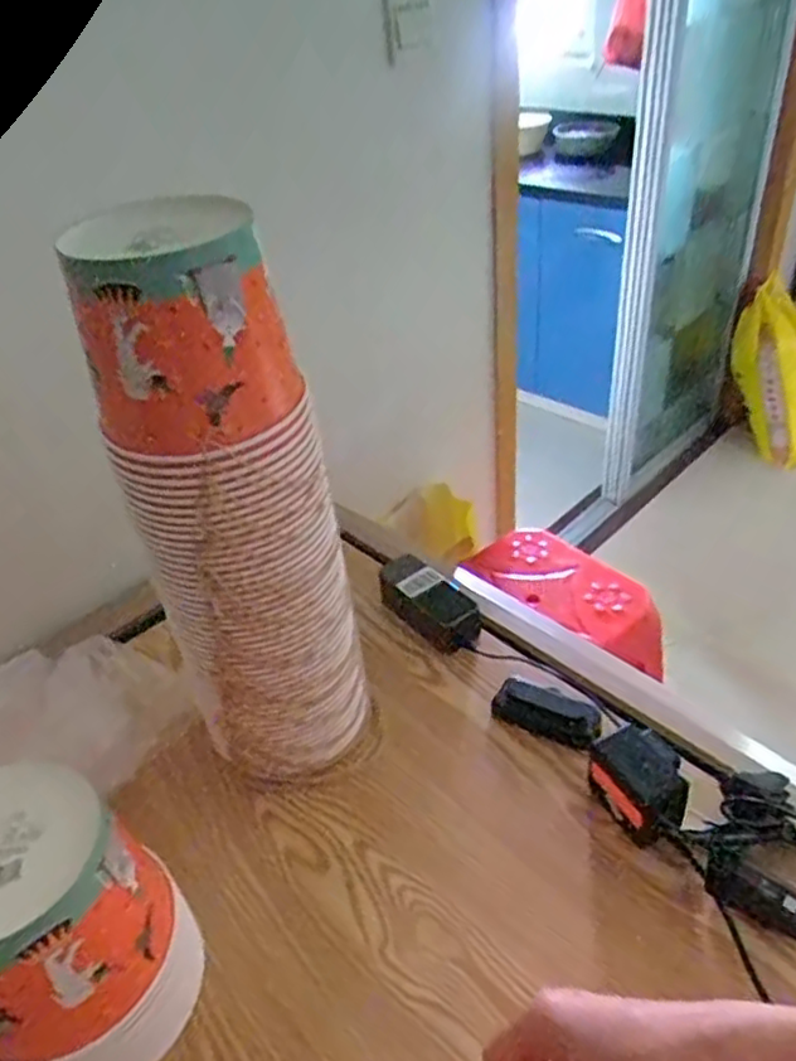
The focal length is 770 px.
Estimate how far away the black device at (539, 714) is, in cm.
78.5
